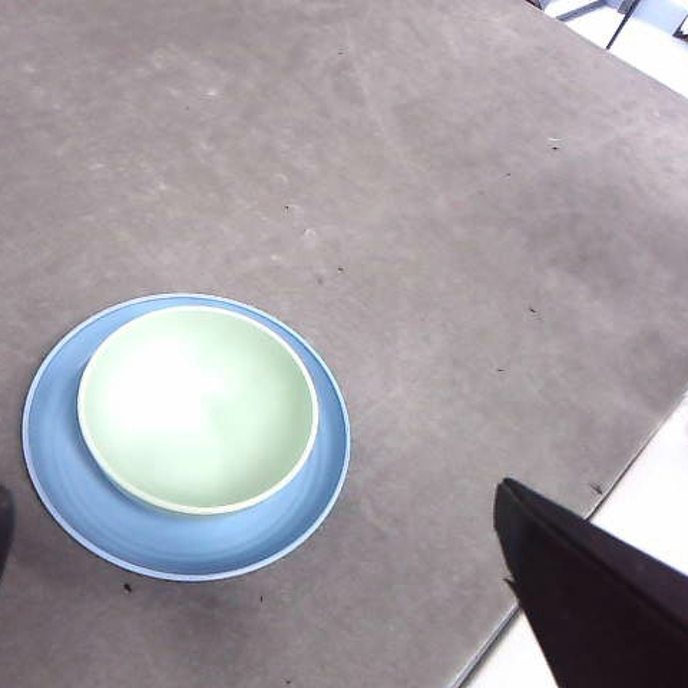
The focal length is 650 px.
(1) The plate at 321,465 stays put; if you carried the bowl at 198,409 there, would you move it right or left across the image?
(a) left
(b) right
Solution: b
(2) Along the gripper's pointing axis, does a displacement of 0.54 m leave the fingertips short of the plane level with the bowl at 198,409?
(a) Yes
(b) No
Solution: b
